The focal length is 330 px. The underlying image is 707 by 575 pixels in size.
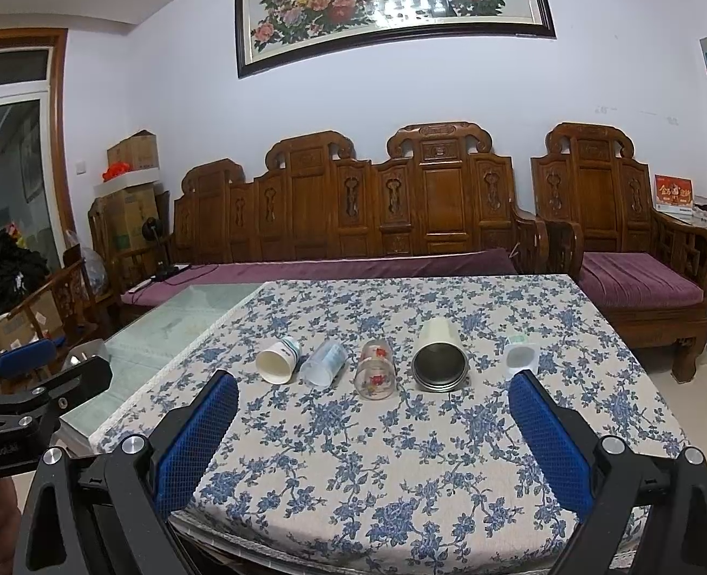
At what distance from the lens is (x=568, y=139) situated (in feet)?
4.205

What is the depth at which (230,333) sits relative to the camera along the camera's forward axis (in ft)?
2.634

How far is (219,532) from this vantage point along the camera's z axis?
36.0cm

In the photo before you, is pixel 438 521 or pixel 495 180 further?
pixel 495 180

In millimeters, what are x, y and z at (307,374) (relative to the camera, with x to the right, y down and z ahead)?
(-82, 154, 574)

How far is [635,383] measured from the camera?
39.7cm

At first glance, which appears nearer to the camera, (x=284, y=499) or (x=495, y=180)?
(x=284, y=499)

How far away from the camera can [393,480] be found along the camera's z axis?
362mm

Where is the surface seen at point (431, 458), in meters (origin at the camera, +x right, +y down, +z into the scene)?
(0.099, 0.223, 0.386)

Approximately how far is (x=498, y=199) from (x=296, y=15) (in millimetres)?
1551

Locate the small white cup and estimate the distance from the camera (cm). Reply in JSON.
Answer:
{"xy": [521, 355], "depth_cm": 49.4}

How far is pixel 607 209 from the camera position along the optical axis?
1.278m

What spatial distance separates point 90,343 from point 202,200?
1.477m

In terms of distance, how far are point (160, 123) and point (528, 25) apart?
2.460 meters

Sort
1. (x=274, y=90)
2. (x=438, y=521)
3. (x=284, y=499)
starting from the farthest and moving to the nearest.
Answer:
(x=274, y=90), (x=284, y=499), (x=438, y=521)

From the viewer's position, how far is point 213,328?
838mm

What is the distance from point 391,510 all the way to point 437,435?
135mm

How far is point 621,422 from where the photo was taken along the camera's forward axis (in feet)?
1.112
